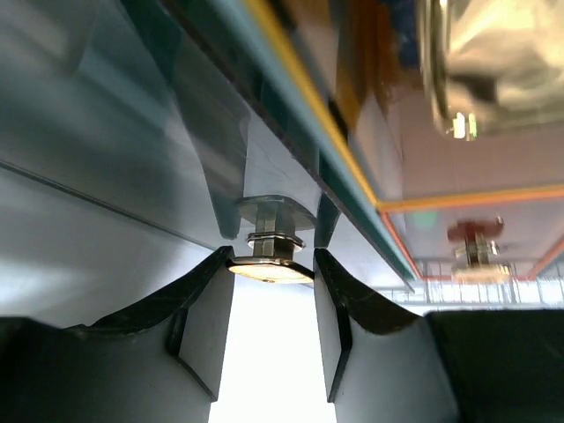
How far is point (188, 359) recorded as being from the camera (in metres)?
0.080

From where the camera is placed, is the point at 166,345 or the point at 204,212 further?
the point at 204,212

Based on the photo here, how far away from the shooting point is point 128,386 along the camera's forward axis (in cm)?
5.7

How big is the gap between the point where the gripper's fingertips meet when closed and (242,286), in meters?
0.047

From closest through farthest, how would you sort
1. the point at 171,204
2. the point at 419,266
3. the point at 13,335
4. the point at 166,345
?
the point at 13,335 → the point at 166,345 → the point at 171,204 → the point at 419,266

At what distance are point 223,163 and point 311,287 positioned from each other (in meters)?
0.199

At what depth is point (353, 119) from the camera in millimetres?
78

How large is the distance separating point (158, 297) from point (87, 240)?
0.124ft

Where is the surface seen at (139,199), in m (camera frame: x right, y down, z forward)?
(-0.048, -0.006, 0.114)

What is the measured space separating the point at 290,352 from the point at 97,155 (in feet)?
0.613

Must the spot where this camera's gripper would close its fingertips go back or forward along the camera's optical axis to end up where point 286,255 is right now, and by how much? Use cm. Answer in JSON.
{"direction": "back", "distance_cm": 1.8}

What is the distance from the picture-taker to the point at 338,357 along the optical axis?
75 millimetres

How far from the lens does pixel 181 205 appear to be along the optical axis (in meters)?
0.121

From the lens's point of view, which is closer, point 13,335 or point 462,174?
point 13,335

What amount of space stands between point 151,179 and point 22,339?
7.1 centimetres

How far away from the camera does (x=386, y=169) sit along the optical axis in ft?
0.324

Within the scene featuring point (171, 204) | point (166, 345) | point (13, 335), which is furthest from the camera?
point (171, 204)

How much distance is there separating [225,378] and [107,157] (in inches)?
4.90

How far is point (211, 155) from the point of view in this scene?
8.9 cm

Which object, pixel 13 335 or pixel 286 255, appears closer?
pixel 13 335

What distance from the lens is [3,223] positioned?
0.288 feet

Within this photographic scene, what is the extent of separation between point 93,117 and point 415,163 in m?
0.080

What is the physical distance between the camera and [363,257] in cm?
18.9

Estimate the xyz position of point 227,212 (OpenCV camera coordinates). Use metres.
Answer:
(-0.021, -0.001, 0.127)

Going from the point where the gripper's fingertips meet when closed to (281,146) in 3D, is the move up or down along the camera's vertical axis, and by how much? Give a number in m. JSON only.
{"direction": "up", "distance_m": 0.033}

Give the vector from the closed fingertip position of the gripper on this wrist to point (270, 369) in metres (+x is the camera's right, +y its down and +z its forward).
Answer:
(-0.003, 0.076, 0.056)

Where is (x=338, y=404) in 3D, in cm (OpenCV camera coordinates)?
(1.2, 4.3, 7.8)
